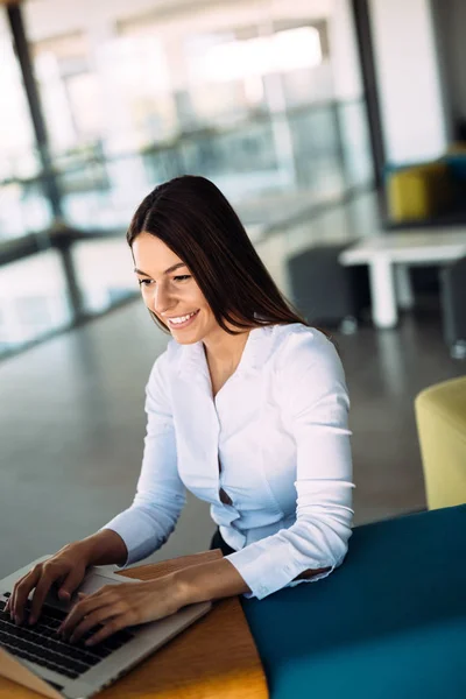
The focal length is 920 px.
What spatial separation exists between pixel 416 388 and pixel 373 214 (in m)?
5.57

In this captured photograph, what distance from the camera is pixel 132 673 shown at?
3.90ft

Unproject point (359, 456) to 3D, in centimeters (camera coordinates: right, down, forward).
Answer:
(52, 43, 376)

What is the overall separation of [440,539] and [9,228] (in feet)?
29.5

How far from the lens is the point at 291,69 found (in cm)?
1123

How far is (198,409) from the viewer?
175 centimetres

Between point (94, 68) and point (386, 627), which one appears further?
point (94, 68)

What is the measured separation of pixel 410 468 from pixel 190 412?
1.99 metres

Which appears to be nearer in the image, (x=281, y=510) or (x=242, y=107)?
(x=281, y=510)

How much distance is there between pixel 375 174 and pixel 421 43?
167 cm

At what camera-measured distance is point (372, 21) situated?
435 inches

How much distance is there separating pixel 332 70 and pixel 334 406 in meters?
10.5

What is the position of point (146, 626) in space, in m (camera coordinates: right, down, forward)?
(-0.12, 0.38, 1.28)

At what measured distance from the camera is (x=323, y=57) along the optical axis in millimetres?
11375

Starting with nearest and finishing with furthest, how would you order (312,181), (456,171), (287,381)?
(287,381)
(456,171)
(312,181)

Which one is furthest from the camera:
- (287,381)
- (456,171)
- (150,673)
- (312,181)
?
(312,181)

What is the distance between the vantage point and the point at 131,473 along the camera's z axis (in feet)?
13.1

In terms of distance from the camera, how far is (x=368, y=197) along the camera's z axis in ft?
36.4

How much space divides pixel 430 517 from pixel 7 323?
246 inches

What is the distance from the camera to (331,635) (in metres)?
1.25

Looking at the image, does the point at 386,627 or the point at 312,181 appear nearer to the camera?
the point at 386,627

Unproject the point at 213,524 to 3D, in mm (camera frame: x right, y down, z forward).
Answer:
(-71, 644, 3387)

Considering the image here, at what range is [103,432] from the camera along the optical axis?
454 cm
